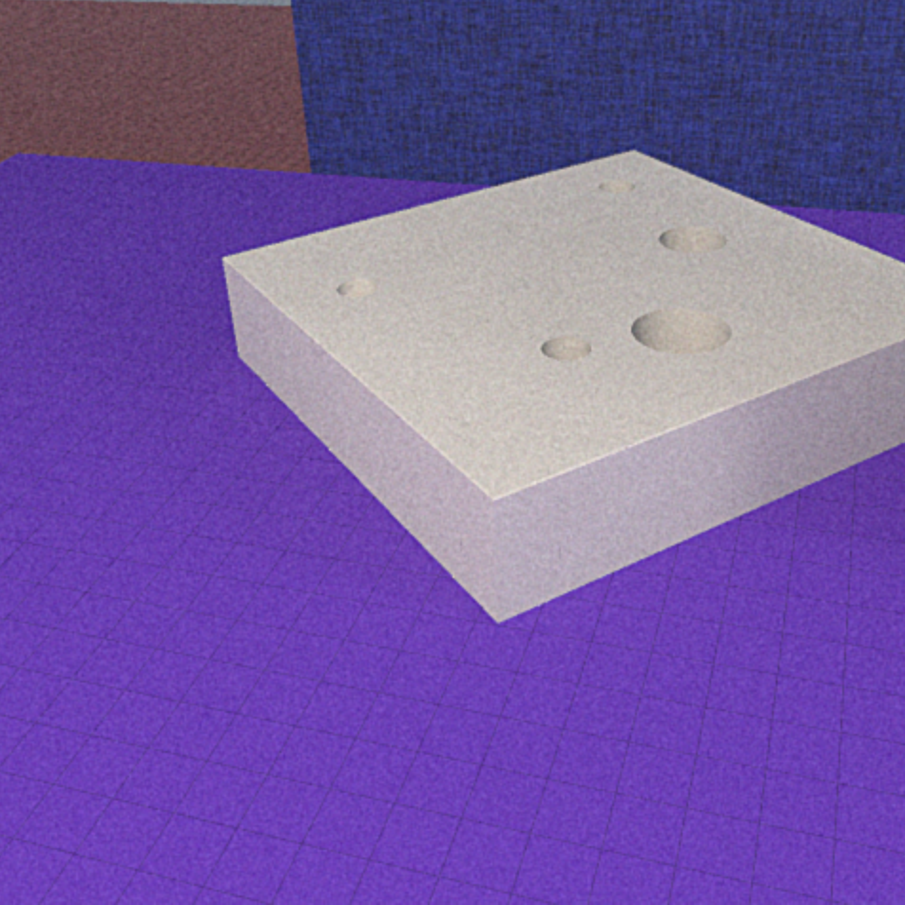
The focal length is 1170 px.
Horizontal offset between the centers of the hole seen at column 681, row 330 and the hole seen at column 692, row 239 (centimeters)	6.2 cm
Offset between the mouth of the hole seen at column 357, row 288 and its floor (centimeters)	0.4 cm
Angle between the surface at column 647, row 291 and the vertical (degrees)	90°
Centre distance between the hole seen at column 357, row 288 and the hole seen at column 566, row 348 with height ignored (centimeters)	7.2 cm
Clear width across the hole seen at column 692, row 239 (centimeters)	2.1 cm
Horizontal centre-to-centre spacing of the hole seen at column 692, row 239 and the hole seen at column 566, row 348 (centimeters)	8.2 cm
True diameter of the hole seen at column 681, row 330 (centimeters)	2.7 cm
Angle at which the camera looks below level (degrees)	33°
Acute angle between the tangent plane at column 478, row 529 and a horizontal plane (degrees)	90°
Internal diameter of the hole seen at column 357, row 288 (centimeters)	1.2 cm
